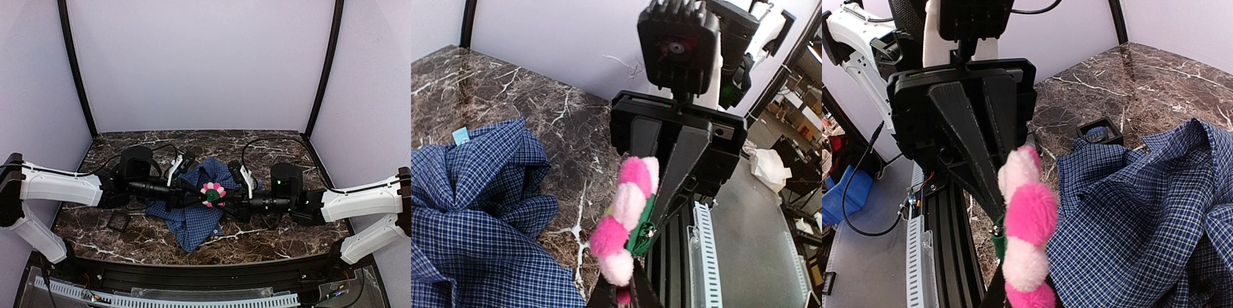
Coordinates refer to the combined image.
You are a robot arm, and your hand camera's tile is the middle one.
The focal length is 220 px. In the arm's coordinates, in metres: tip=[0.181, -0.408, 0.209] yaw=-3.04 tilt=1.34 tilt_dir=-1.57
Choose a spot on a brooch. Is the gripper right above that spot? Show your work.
Brooch: pixel (625, 218)
Going straight down, the gripper lands at: (618, 269)
Offset right in the image: about -0.009 m, after correcting for the viewing angle (in raw pixels, the point is right of the landing spot)
Offset up in the image: about 0.007 m
Image right, in the arm's axes = (cos(yaw), sin(yaw)) = (cos(-3.04), sin(-3.04)) = (-0.995, -0.101)
Image up, in the arm's axes = (-sin(yaw), cos(yaw)) = (0.101, -0.995)
Move = offset right * image right + offset up * image up = -0.009 * (-0.995, -0.101) + 0.007 * (0.101, -0.995) = (0.010, -0.006) m
New position = tip + move = (0.181, -0.408) + (0.010, -0.006) = (0.191, -0.414) m
Distance to move = sqrt(0.010^2 + (-0.006)^2) = 0.012 m
Lined up (within 0.02 m)? 0.012 < 0.02, so yes
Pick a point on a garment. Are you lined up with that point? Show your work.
Garment: pixel (469, 211)
Going straight down, the gripper lands at: (618, 269)
Offset right in the image: about -0.109 m
Offset up in the image: about 0.058 m
Image right, in the arm's axes = (cos(yaw), sin(yaw)) = (cos(-3.04), sin(-3.04)) = (-0.995, -0.101)
Image up, in the arm's axes = (-sin(yaw), cos(yaw)) = (0.101, -0.995)
Move = offset right * image right + offset up * image up = -0.109 * (-0.995, -0.101) + 0.058 * (0.101, -0.995) = (0.114, -0.047) m
New position = tip + move = (0.181, -0.408) + (0.114, -0.047) = (0.295, -0.455) m
Distance to move = sqrt(0.114^2 + (-0.047)^2) = 0.123 m
Lined up (within 0.02 m)? 0.123 >= 0.02, so no
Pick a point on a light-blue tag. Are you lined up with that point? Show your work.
Light-blue tag: pixel (460, 135)
Going straight down, the gripper lands at: (618, 269)
Offset right in the image: about -0.168 m
Offset up in the image: about 0.150 m
Image right, in the arm's axes = (cos(yaw), sin(yaw)) = (cos(-3.04), sin(-3.04)) = (-0.995, -0.101)
Image up, in the arm's axes = (-sin(yaw), cos(yaw)) = (0.101, -0.995)
Move = offset right * image right + offset up * image up = -0.168 * (-0.995, -0.101) + 0.150 * (0.101, -0.995) = (0.182, -0.132) m
New position = tip + move = (0.181, -0.408) + (0.182, -0.132) = (0.363, -0.540) m
Distance to move = sqrt(0.182^2 + (-0.132)^2) = 0.225 m
Lined up (within 0.02 m)? 0.225 >= 0.02, so no
